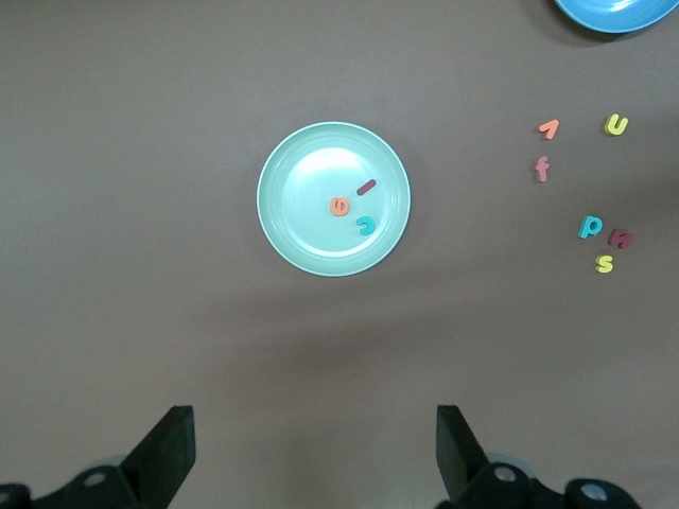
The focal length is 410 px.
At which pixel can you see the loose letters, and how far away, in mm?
(591,227), 564 mm

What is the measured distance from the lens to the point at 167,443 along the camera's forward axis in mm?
127

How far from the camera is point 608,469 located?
628 millimetres

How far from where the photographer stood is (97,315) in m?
0.57

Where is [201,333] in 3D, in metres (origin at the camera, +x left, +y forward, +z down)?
(0.200, 0.580, 0.105)

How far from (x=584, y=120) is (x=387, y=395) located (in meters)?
0.46

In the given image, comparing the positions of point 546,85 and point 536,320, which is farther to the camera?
point 536,320

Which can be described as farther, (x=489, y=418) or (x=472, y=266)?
(x=489, y=418)

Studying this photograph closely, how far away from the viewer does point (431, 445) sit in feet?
2.02

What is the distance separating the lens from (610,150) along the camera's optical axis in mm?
549

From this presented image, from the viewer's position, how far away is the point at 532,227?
56.4 centimetres

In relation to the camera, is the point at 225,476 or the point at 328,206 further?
the point at 225,476

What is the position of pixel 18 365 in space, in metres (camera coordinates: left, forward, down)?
(0.463, 0.582, 0.152)

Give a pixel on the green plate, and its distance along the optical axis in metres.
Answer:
(333, 199), 0.545 metres

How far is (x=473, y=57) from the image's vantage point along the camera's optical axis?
52.6 centimetres

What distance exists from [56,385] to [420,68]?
2.204 ft

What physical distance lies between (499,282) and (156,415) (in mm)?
531

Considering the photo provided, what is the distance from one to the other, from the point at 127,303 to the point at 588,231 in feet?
2.12

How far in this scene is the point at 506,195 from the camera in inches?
21.89
